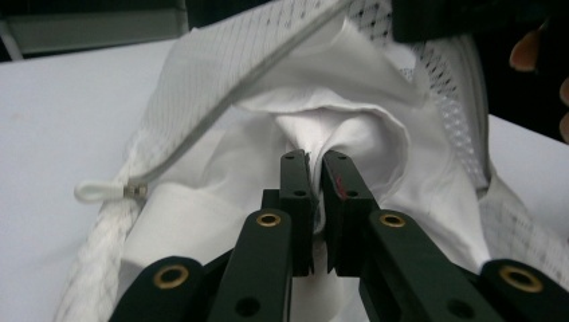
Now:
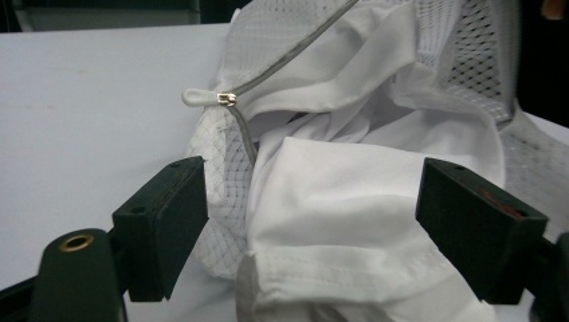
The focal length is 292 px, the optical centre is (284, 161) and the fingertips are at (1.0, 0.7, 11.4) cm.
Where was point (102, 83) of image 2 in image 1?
[38, 131]
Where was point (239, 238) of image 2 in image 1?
out of view
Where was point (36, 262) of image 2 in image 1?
out of view
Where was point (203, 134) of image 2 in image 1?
[98, 243]
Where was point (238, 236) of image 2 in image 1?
out of view
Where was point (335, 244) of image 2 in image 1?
out of view
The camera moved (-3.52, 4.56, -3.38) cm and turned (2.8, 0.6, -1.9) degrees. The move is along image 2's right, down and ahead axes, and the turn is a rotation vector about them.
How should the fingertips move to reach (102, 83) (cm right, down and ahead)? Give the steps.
Same point in image 1: (38, 131)
Lens distortion: small
With the camera's turn undone = (38, 131) rotated by (-2.8, -0.6, 1.9) degrees = (35, 137)
Parallax in x = 35 - 102 = -67 px
Pixels from centre = 35 - 284 = -249 px
Depth = (focal length · move right - pixels from centre · move ahead) / parallax = (292 · (-3.52) - (-249) · (-3.38)) / (-67) = (-1027.84 - 841.62) / (-67) = -1869.46 / (-67) = 27.9 cm
Right of the camera ≈ -17.6 cm
Down from the camera ≈ -7.5 cm
From the fingertips = (right, down, depth) - fingertips = (-17.6, -7.5, 27.9) - (1.0, 0.7, 11.4) = (-18.6, -8.2, 16.5) cm
Would the fingertips close on that exact spot? no
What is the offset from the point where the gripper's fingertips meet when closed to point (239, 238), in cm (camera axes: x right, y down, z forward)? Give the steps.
Same point in image 1: out of view, so can't triangulate
Depth ≈ 15.2 cm
Right of the camera = (x - centre x) · depth / focal length = (239 - 284) · 15.2 / 292 = -2.3 cm
Down from the camera = (y - centre y) · depth / focal length = (238 - 161) · 15.2 / 292 = 4.0 cm
From the fingertips = (right, down, depth) - fingertips = (-2.3, 4.0, 15.2) - (1.0, 0.7, 11.4) = (-3.3, 3.3, 3.8) cm
Would the fingertips close on that exact spot? no
